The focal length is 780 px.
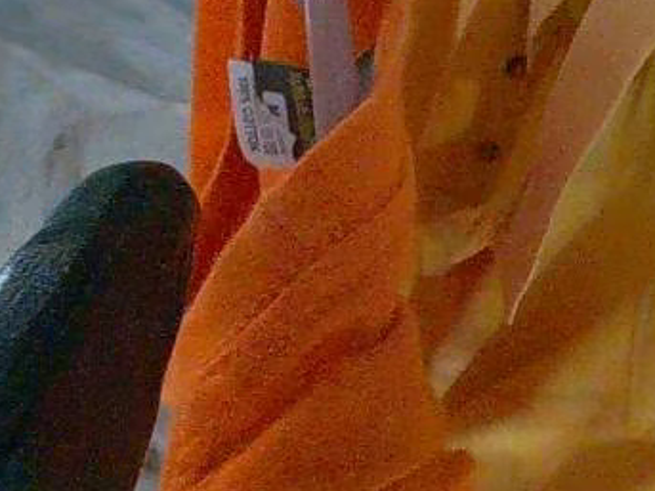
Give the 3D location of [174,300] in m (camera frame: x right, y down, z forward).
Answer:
(-0.018, 0.006, 0.095)

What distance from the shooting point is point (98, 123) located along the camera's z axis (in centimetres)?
100.1

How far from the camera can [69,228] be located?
0.255 ft

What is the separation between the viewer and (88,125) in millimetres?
999

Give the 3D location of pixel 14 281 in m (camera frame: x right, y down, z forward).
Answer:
(-0.027, 0.003, 0.070)

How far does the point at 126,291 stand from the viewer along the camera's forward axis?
78mm

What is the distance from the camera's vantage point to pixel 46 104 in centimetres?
100.6

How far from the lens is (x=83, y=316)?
6.9cm

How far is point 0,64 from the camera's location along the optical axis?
1.027 metres

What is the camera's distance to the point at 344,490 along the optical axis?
0.117 metres

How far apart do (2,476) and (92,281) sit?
19 millimetres

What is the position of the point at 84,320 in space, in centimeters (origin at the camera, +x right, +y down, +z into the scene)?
(-2.1, 0.6, 7.0)

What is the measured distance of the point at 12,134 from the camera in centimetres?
98.2
